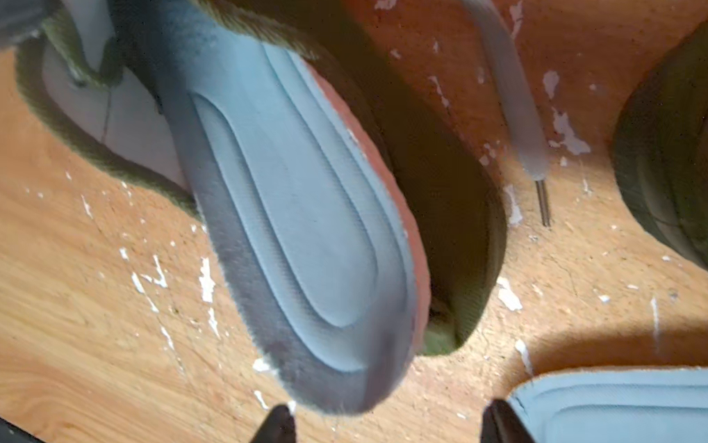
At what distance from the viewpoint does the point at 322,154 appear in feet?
0.44

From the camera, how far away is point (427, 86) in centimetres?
18.9

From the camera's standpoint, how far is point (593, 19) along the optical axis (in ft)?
0.53

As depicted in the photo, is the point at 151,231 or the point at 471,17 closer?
the point at 471,17

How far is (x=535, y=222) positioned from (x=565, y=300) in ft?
0.10

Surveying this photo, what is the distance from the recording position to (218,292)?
0.24 metres

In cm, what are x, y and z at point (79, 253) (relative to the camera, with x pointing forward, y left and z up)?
(27.2, 14.8, -1.4)

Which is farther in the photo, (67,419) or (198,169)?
(67,419)

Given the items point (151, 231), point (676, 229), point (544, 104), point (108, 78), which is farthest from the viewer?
point (151, 231)

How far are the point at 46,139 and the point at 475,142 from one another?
229 millimetres

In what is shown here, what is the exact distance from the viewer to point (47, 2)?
12.1 centimetres

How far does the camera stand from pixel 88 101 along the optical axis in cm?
14.9

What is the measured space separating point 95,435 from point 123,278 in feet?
0.30

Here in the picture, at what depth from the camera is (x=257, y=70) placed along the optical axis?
146mm

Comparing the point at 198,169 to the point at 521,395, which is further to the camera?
the point at 521,395

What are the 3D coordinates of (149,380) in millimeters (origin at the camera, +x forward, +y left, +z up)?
(272, 108, -77)

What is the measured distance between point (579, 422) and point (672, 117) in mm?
123

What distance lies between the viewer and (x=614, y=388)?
7.11 inches

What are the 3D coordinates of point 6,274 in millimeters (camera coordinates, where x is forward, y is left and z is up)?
(294, 199, -26)

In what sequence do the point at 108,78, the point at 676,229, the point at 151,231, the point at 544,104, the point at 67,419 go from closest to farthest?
the point at 676,229
the point at 108,78
the point at 544,104
the point at 151,231
the point at 67,419

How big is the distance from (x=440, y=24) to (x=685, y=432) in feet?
0.57

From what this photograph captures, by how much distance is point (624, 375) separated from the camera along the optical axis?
177 mm

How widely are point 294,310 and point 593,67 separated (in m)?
0.14
